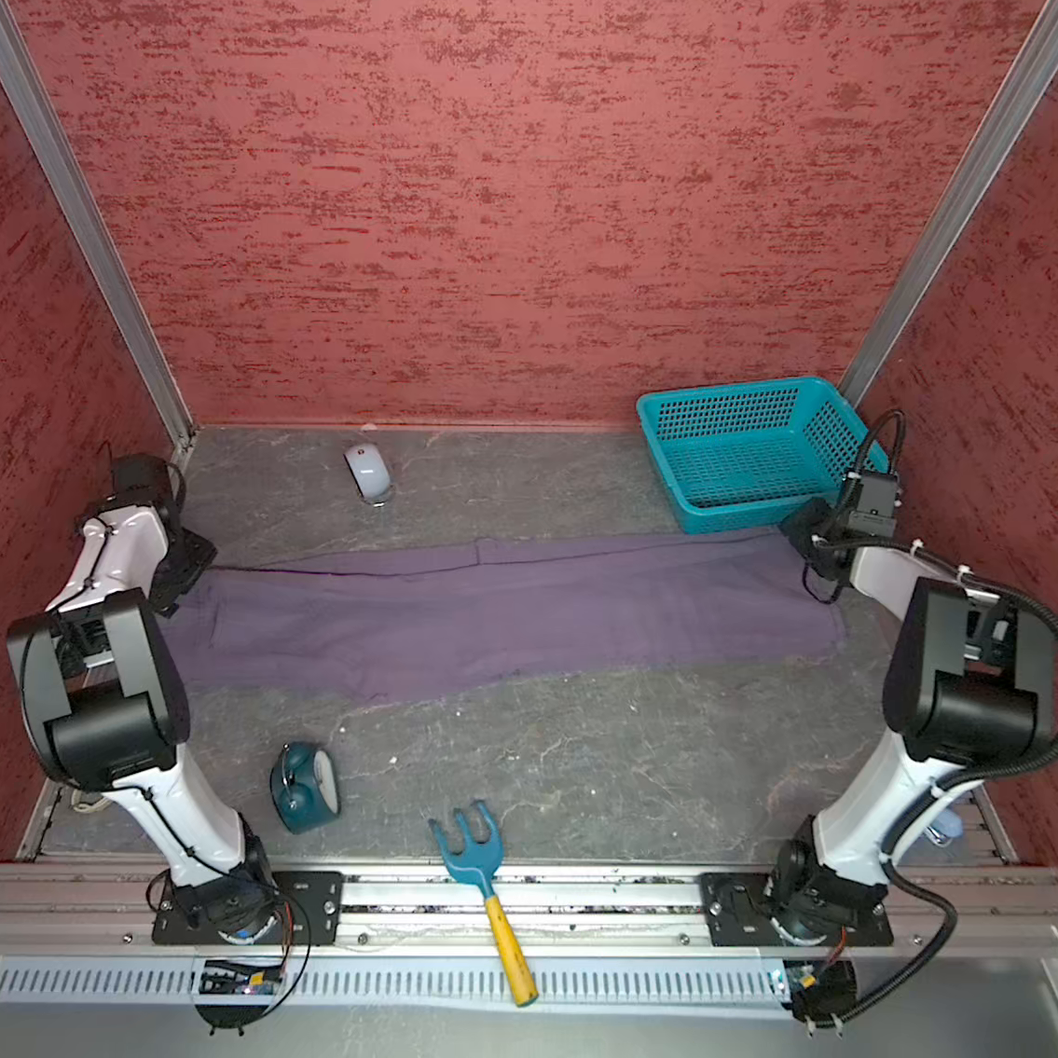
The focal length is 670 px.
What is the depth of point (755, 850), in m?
0.801
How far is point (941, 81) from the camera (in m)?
0.830
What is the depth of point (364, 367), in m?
1.173
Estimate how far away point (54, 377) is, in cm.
90.2
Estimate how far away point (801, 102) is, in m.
0.836
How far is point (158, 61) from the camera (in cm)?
80.5
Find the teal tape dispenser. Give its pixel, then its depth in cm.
(306, 792), 76.4 cm
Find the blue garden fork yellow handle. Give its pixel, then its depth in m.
(479, 863), 0.766 m
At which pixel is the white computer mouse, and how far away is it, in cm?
(364, 460), 107.6 cm
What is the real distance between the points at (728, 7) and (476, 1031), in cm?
113.7
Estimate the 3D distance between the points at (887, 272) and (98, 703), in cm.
116.5
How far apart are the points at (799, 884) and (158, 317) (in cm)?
115.2
